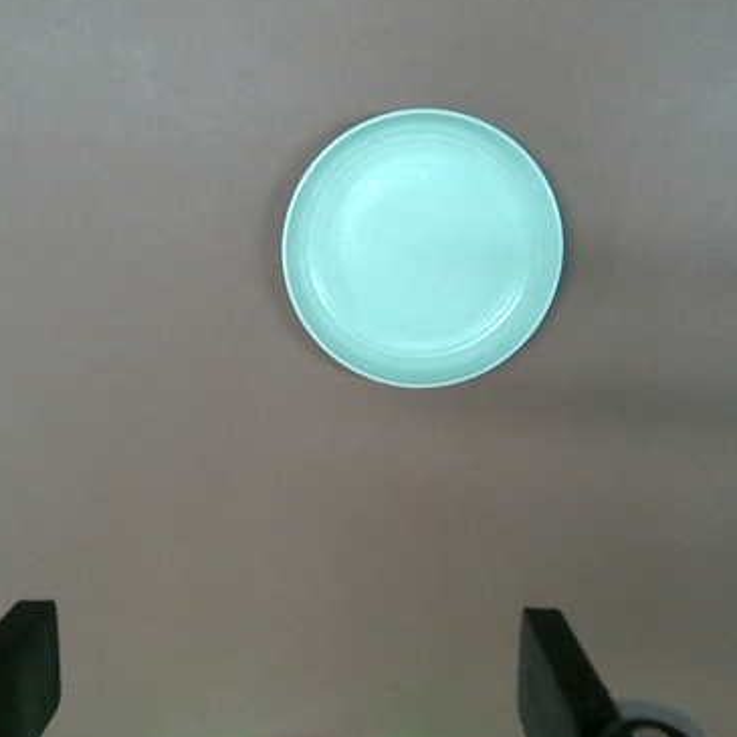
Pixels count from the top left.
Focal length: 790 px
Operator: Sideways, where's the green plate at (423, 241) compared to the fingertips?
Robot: 7 cm right
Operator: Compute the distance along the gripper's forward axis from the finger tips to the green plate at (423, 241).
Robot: ~42 cm
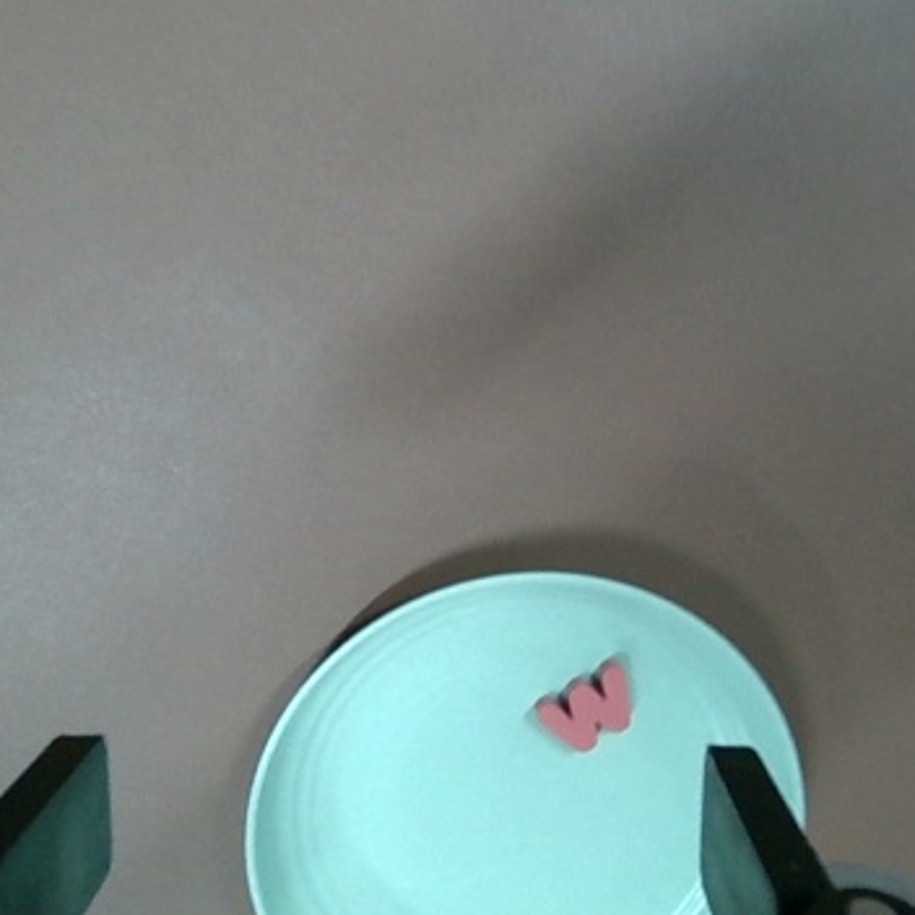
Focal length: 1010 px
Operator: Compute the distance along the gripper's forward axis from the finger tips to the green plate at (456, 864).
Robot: ~21 cm
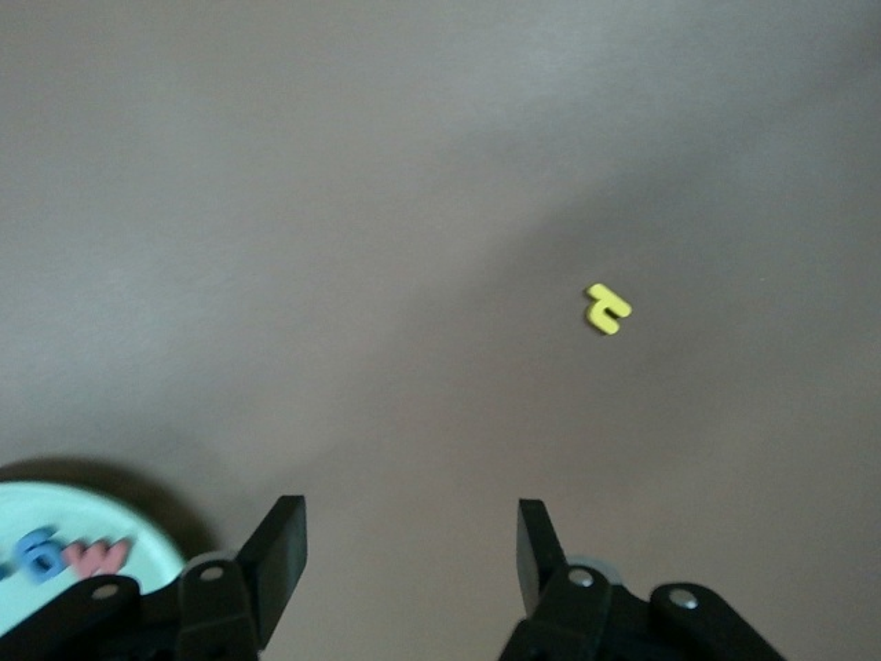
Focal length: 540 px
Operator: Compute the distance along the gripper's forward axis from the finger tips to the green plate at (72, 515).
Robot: ~17 cm
